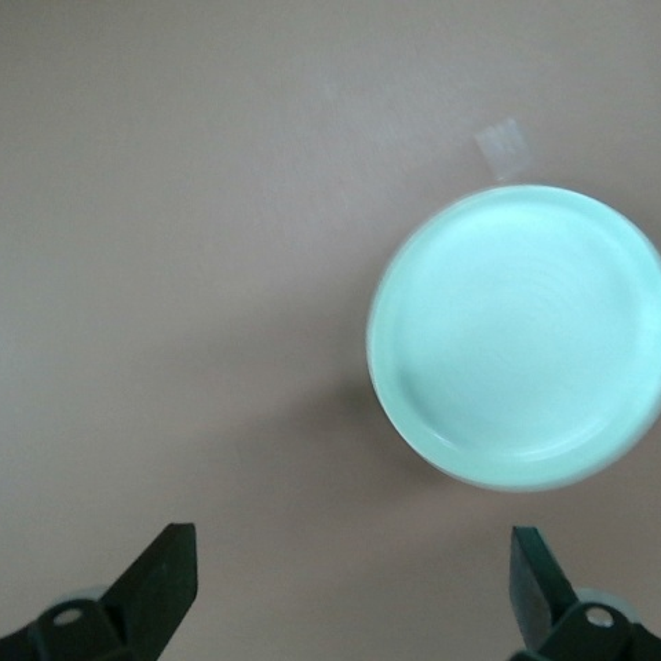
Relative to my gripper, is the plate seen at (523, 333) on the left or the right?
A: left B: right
B
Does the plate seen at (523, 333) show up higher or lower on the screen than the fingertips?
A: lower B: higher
B
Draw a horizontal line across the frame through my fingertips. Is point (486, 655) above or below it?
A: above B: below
B
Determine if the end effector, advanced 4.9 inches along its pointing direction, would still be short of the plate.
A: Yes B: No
A
